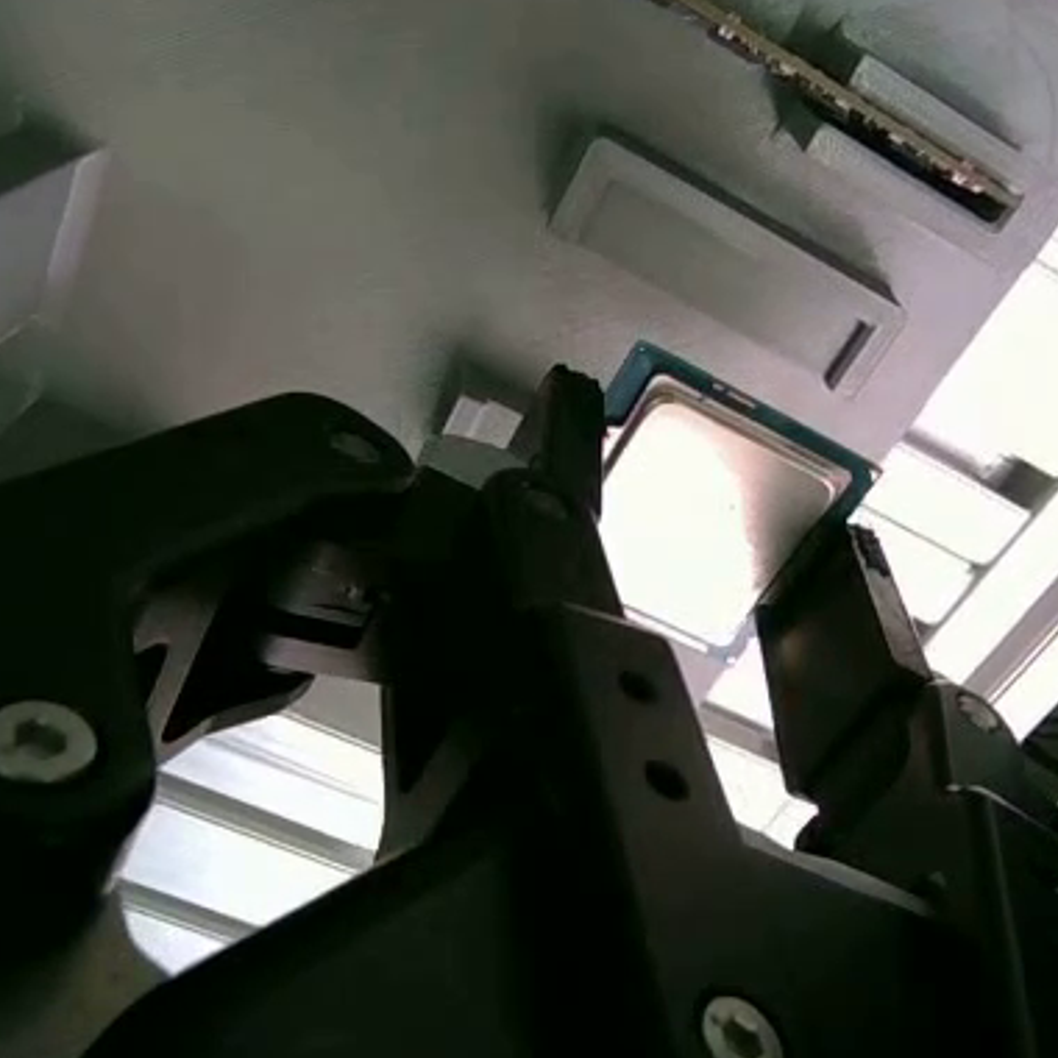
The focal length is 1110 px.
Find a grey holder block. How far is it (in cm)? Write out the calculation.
Pixel: (652, 221)
Opposite edges: (573, 178), (881, 352)
Size in the image = sqrt((881 - 573)^2 + (352 - 178)^2) = 354 px
Actual size ≈ 5.6 cm
Distance from the camera = focal length * actual size / size in the image = 1110 * 5.6 / 354 = 17.6 cm
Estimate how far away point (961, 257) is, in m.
0.18
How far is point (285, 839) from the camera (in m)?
0.27
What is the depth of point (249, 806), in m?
0.27
